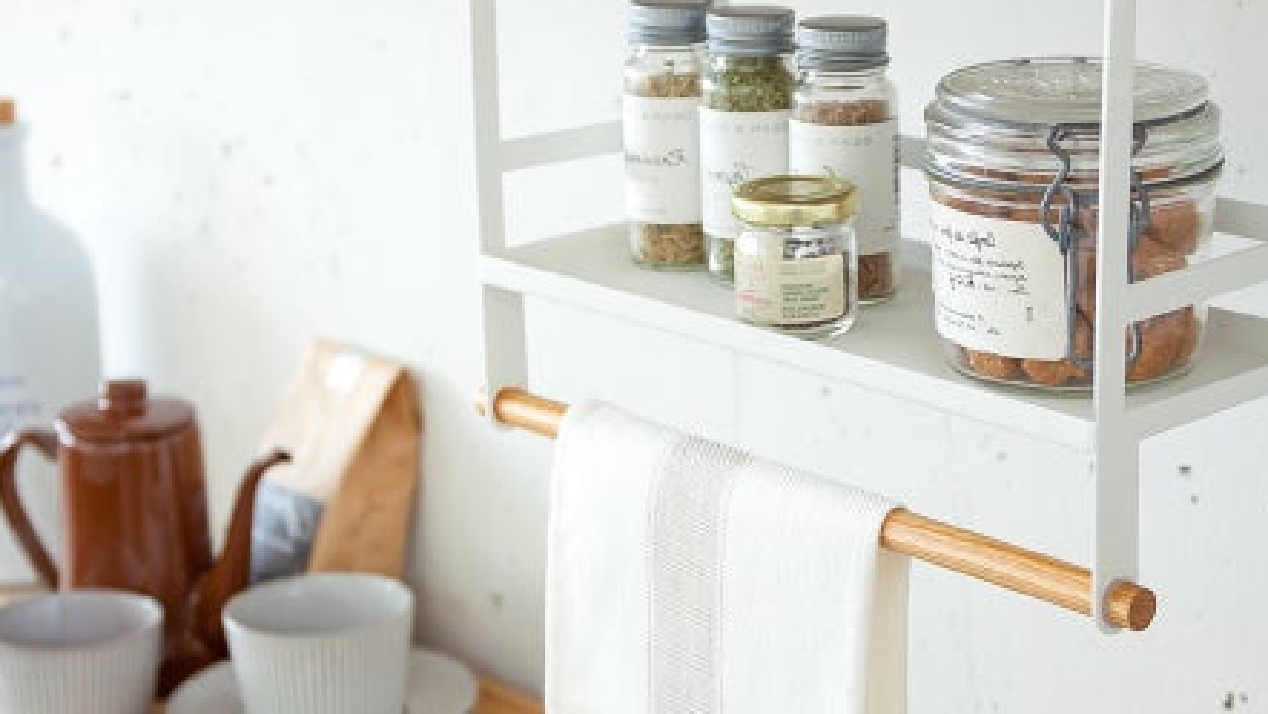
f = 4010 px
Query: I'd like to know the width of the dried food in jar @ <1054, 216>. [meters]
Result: 0.11 m
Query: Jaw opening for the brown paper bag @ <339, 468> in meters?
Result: 0.08 m
